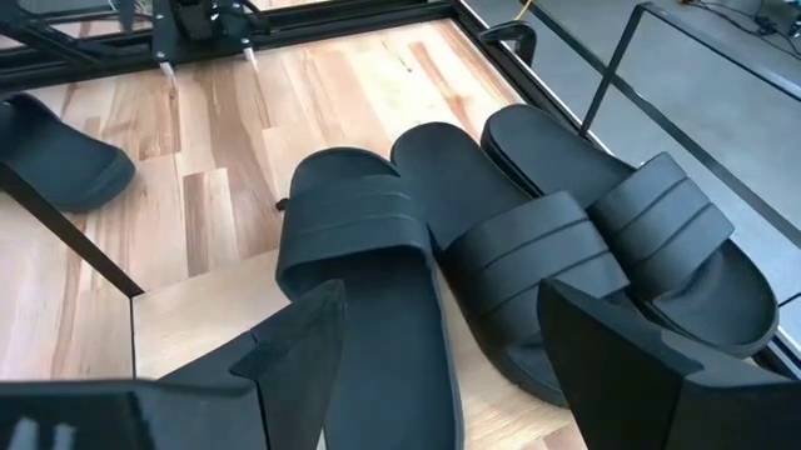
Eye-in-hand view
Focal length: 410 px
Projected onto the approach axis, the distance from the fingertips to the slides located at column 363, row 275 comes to 14.7 cm.
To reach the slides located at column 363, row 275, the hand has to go left.
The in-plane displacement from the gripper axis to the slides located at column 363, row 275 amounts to 4.1 cm to the left and 7.1 cm down.
